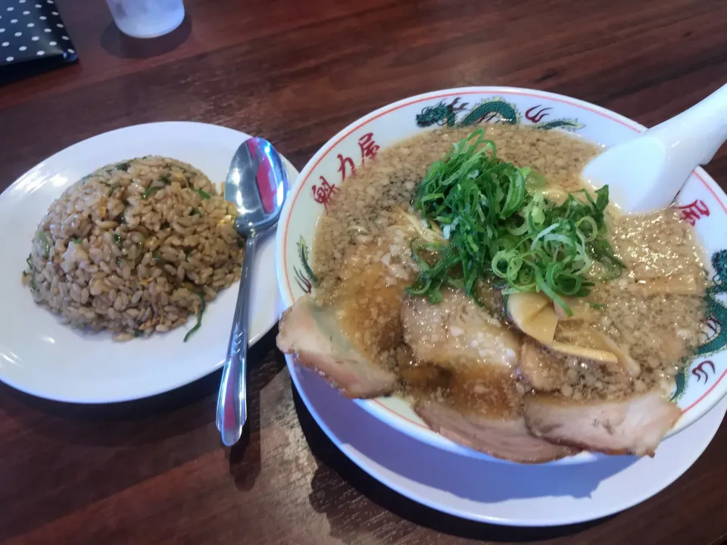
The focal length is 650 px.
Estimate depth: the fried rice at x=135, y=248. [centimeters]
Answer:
The camera is 33 cm from the fried rice at x=135, y=248.
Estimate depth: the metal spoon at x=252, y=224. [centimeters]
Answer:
The camera is 35 cm from the metal spoon at x=252, y=224.
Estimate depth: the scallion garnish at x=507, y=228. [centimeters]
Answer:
The camera is 28 cm from the scallion garnish at x=507, y=228.
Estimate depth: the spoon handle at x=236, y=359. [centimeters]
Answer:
The camera is 29 cm from the spoon handle at x=236, y=359.
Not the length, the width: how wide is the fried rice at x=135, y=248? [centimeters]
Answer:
Around 11 cm across.
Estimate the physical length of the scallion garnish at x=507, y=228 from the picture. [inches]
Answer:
Around 4 in long.
